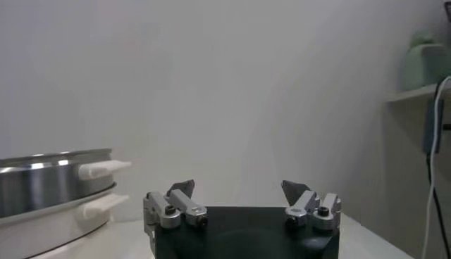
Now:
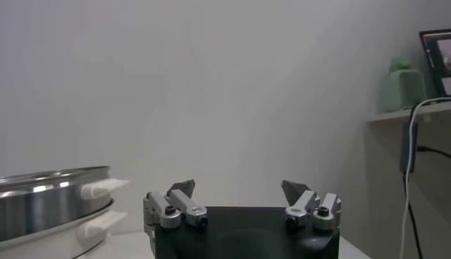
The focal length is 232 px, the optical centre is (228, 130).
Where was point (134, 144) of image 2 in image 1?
[141, 131]
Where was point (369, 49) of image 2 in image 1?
[387, 24]
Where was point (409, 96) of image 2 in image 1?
[432, 72]
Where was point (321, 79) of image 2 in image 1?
[334, 58]
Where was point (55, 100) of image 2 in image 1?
[62, 89]
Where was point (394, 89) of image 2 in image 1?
[416, 65]
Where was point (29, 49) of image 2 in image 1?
[36, 39]
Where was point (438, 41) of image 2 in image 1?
out of view
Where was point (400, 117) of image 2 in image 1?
[424, 94]
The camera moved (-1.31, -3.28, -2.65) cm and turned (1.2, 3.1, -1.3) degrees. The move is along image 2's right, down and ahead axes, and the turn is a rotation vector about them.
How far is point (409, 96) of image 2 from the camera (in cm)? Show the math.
Same point in image 1: (432, 72)
Lens distortion: small
With the camera's turn undone = (432, 72) rotated by (-1.2, -3.1, 1.3) degrees = (411, 84)
Shift in y = 84 - 96 = -12 px
Pixels from centre = 84 - 130 = -46 px
Depth = (focal length * move down - pixels from centre * move ahead) / shift = (232 * (-3.28) - (-46) * (-2.65)) / (-12) = (-760.96 - 121.9) / (-12) = -882.86 / (-12) = 73.6 cm
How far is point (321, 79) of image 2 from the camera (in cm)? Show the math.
Same point in image 1: (334, 58)
Lens distortion: small
With the camera's turn undone = (334, 58) rotated by (-1.2, -3.1, 1.3) degrees = (320, 67)
Shift in y = 67 - 79 = -12 px
Pixels from centre = 67 - 130 = -63 px
Depth = (focal length * move down - pixels from centre * move ahead) / shift = (232 * (-3.28) - (-63) * (-2.65)) / (-12) = (-760.96 - 166.95) / (-12) = -927.91 / (-12) = 77.3 cm
